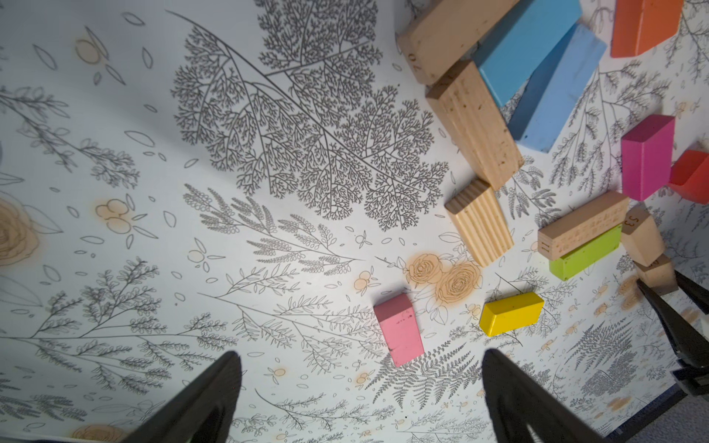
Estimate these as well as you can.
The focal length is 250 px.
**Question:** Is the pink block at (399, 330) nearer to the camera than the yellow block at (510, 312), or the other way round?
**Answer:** The pink block.

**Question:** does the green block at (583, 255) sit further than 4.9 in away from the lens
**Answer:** Yes.

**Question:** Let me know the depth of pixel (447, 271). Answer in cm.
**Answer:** 20.5 cm, roughly.

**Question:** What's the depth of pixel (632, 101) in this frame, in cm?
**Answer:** Approximately 18.2 cm.

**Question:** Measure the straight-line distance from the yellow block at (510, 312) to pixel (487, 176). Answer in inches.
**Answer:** I'd say 5.5 in.

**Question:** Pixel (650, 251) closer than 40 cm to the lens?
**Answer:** Yes.

